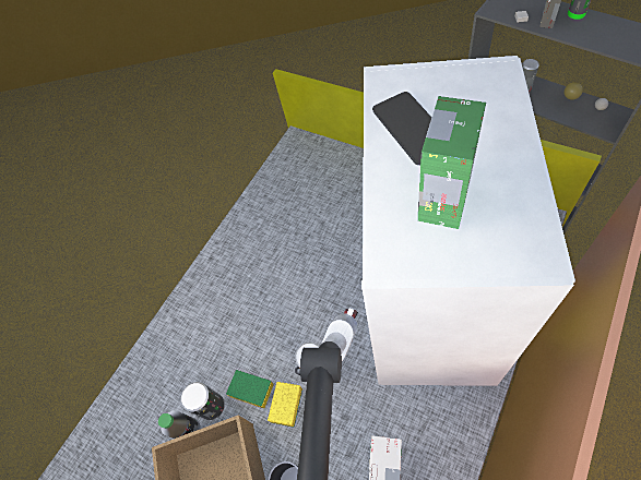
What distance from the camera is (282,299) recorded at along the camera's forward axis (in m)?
1.306

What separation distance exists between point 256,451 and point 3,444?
1.748 metres

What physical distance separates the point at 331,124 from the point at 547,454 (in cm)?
108.5

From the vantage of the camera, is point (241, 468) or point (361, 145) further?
point (361, 145)

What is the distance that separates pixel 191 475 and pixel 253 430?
0.171 meters

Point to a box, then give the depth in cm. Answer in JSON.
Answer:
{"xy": [449, 160], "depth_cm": 56.3}

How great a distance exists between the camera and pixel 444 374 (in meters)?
1.041

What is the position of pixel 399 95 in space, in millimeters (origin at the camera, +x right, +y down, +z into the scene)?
(141, -258, 827)

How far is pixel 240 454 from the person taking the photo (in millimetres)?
1117

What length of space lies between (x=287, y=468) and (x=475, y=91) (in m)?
0.901

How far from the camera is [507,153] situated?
740 mm

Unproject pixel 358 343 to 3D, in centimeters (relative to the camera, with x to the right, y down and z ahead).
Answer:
(10.0, 26.7, 121.1)

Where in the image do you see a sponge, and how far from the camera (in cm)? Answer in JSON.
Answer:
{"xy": [250, 388], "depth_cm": 116.0}

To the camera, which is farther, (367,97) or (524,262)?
(367,97)

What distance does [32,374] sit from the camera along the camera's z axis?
2.335 metres

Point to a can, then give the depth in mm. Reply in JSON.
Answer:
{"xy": [202, 400], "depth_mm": 1074}

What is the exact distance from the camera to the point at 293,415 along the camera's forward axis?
1.114m

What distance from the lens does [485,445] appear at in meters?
1.049

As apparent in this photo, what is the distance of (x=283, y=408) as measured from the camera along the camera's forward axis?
112.4cm

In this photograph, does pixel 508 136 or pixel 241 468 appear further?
pixel 241 468
